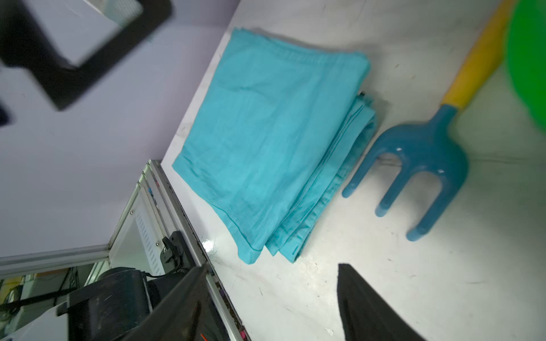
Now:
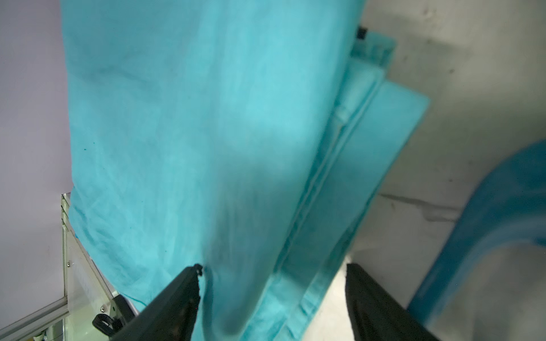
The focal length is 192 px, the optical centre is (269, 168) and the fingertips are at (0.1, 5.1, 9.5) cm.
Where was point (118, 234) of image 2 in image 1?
[215, 172]
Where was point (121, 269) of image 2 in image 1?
[212, 191]
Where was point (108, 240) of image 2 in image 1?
[207, 175]
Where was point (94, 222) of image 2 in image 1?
[200, 165]
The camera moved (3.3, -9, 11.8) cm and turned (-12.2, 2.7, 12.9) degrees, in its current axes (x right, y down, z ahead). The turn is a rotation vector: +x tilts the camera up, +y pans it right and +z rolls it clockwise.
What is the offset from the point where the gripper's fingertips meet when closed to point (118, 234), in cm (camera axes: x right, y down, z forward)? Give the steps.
In image 1: (215, 172)
Lens distortion: small
With the camera's turn undone = (215, 172) rotated by (12.2, -2.7, -12.9) degrees = (202, 144)
Shift in y = 144 - 234 = -90 px
Pixels from centre = 144 - 168 = -24 px
Depth = (focal length * move down - pixels from centre * move ahead) / shift = (192 * (-9) - (-24) * 11.8) / (-90) = (-1728 - (-283.2)) / (-90) = -1444.8 / (-90) = 16.1 cm
Right of the camera ~ -12.8 cm
Down from the camera ~ 5.2 cm
Offset = (right, down, depth) - fingertips = (-12.8, 5.2, 16.1) - (0.1, 5.1, 9.5) = (-12.9, 0.1, 6.6) cm
If I closed now, would that point be between the fingertips? no
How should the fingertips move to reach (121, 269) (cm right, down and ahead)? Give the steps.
In image 1: (212, 191)
Lens distortion: small
With the camera's turn undone = (212, 191) rotated by (12.2, -2.7, -12.9) degrees = (205, 164)
Shift in y = 164 - 269 = -105 px
Pixels from centre = 164 - 168 = -4 px
Depth = (focal length * move down - pixels from centre * move ahead) / shift = (192 * (-9) - (-4) * 11.8) / (-105) = (-1728 - (-47.2)) / (-105) = -1680.8 / (-105) = 16.0 cm
Right of the camera ~ -12.5 cm
Down from the camera ~ 7.9 cm
Offset = (right, down, depth) - fingertips = (-12.5, 7.9, 16.0) - (0.1, 5.1, 9.5) = (-12.6, 2.8, 6.5) cm
If I closed now, would that point be between the fingertips? no
